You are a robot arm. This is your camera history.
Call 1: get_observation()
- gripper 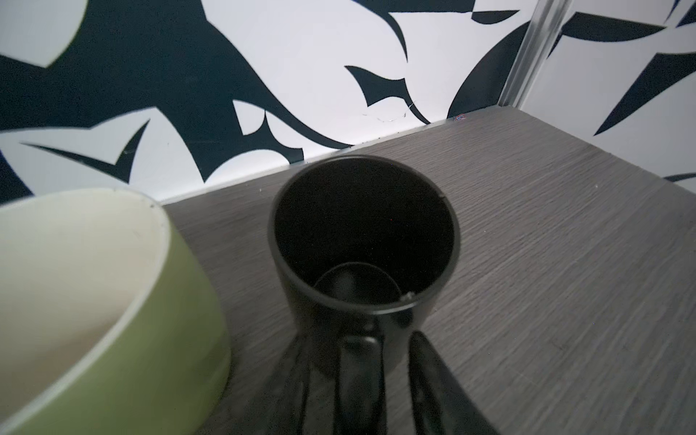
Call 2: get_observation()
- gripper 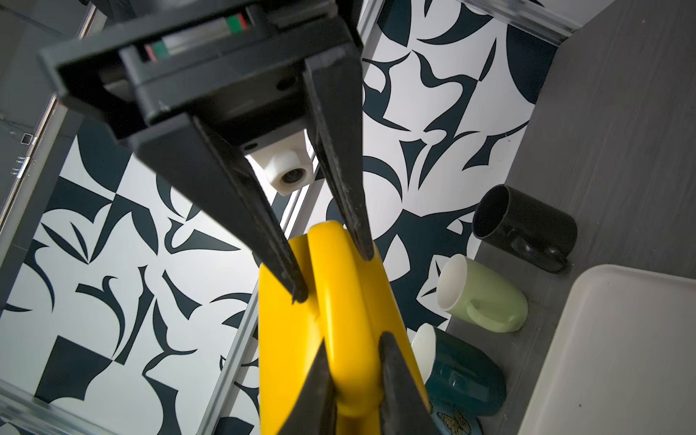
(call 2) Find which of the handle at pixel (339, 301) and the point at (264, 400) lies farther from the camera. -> Of the pair the handle at pixel (339, 301) and the point at (264, 400), the one farther out is the point at (264, 400).
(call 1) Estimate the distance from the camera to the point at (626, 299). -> The point at (626, 299) is at a depth of 0.189 meters.
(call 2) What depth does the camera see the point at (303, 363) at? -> The range from the camera to the point at (303, 363) is 0.091 meters.
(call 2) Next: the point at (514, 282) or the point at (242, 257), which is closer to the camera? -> Measured from the camera, the closer of the point at (514, 282) and the point at (242, 257) is the point at (514, 282).
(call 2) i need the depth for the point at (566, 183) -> Seen from the camera, the point at (566, 183) lies at a depth of 0.366 meters.
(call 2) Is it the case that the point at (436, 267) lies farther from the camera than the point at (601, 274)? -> Yes
